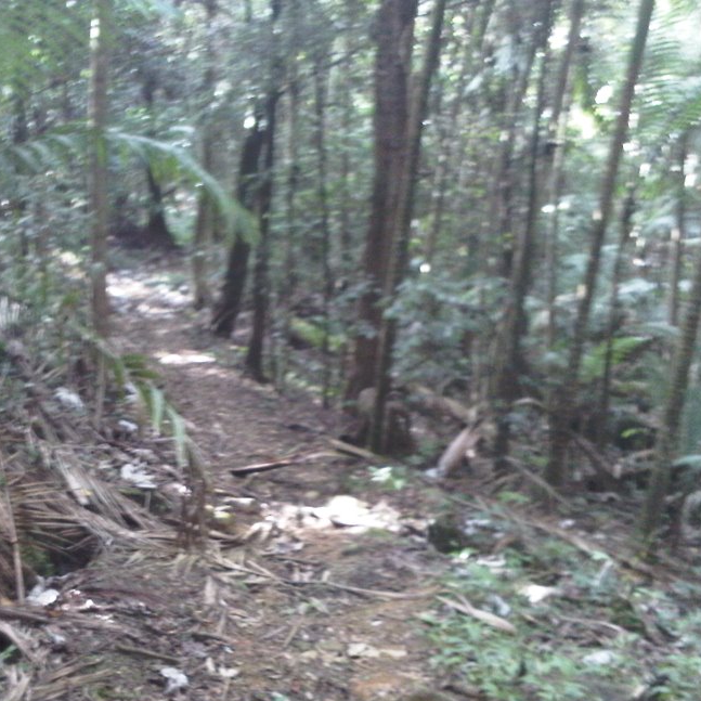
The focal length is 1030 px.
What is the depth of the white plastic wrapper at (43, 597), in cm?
535.9
